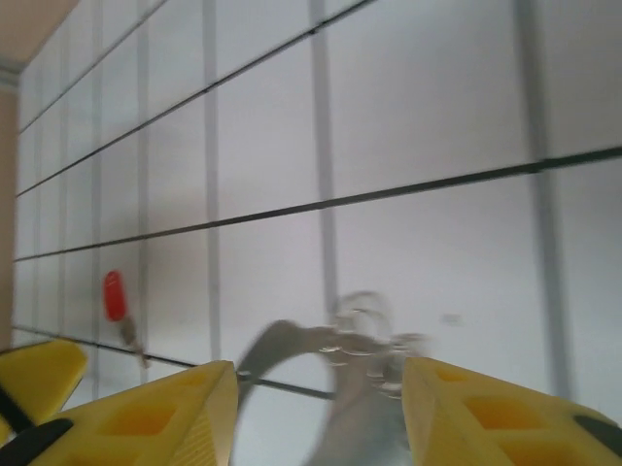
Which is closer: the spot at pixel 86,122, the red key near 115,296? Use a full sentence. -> Between the spot at pixel 86,122 and the red key near 115,296, the one that comes first in depth is the red key near 115,296.
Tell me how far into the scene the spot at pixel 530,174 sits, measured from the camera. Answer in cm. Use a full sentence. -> The spot at pixel 530,174 has a depth from the camera of 14.3 cm.
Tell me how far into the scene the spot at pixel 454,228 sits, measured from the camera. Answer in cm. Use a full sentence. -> The spot at pixel 454,228 appears at a camera distance of 16.1 cm.
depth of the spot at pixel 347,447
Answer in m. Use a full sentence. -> From the lens, the spot at pixel 347,447 is about 0.190 m away.
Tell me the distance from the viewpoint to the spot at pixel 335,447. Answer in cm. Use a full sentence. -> From the viewpoint of this photo, the spot at pixel 335,447 is 19.4 cm away.
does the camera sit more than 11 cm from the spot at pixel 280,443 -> Yes
